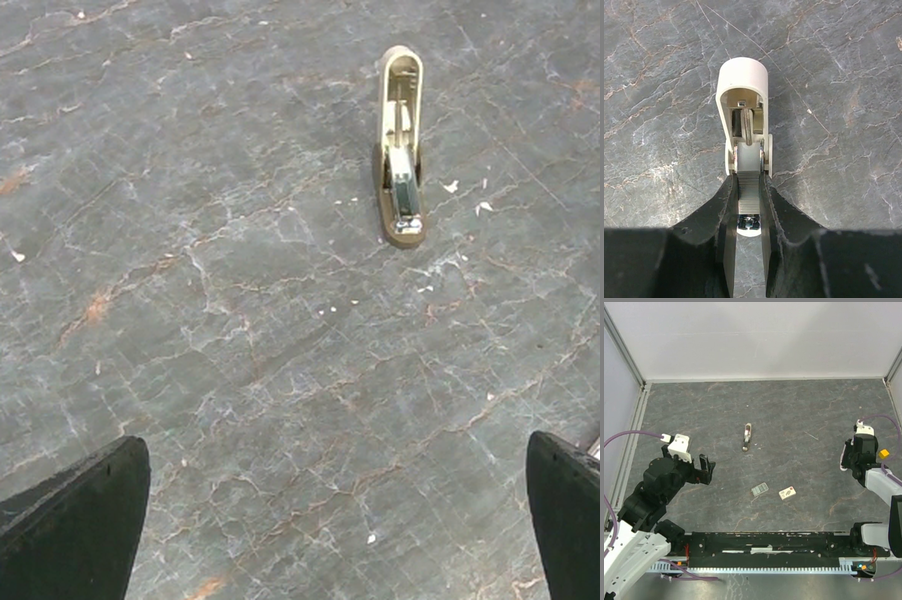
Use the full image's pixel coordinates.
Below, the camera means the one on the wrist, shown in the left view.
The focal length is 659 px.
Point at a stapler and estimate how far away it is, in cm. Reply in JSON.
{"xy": [398, 145], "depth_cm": 39.6}
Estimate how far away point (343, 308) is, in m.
0.387
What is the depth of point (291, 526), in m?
0.342
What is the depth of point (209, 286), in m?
0.383
